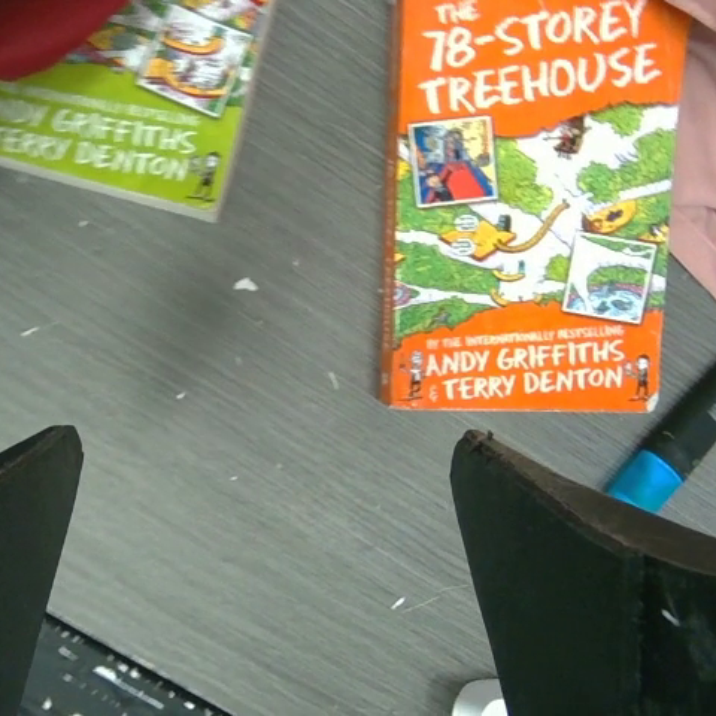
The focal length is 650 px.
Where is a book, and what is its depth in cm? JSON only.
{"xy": [533, 82], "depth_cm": 29.5}
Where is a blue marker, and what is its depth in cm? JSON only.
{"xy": [700, 418], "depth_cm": 33.4}
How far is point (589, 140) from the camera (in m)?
0.299
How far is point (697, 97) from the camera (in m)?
0.312
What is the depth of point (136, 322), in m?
0.315
